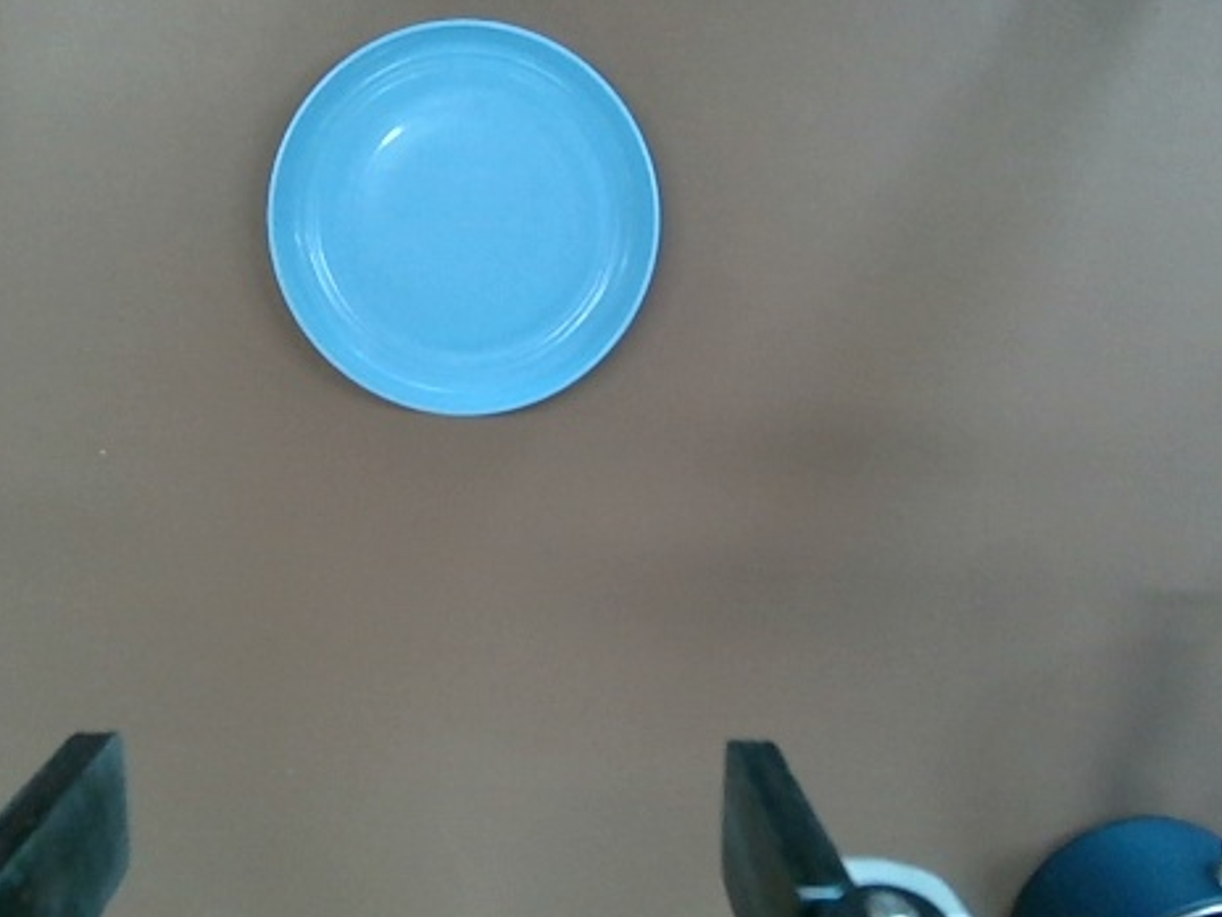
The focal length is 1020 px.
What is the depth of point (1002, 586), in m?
0.588
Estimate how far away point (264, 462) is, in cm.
56.6
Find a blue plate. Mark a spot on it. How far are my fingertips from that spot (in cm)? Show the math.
Where the fingertips would meet: at (434, 765), depth ≈ 16.4 cm
Blue plate: at (462, 212), depth ≈ 53.4 cm
Forward = object depth − fingertip depth = 53.4 − 16.4 = 37.0 cm
Right of the fingertips ≈ -1.0 cm
Down from the fingertips ≈ -15.5 cm
Total distance = √(forward² + right² + down²) = √(37.0² + (-1.0)² + (-15.5)²) = 40.1 cm
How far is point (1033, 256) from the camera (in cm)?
54.9
